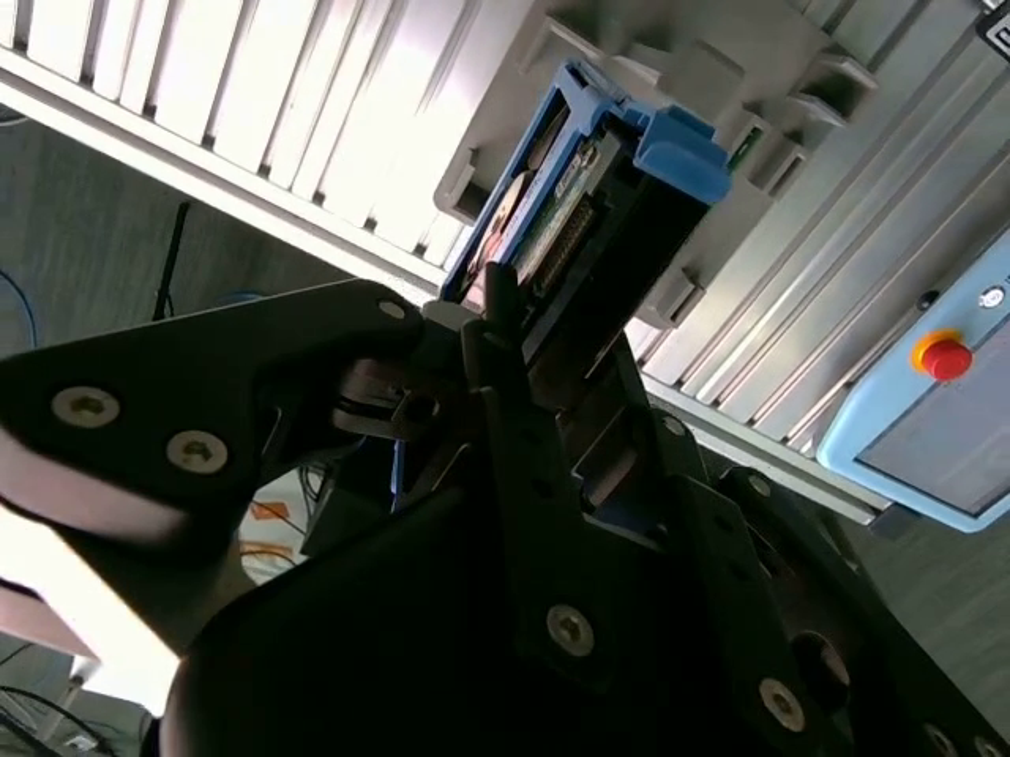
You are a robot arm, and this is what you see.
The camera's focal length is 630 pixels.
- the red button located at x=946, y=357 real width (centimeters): 3.6
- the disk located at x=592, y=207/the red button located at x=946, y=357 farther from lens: red button
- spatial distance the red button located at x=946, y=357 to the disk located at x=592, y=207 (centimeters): 42.4
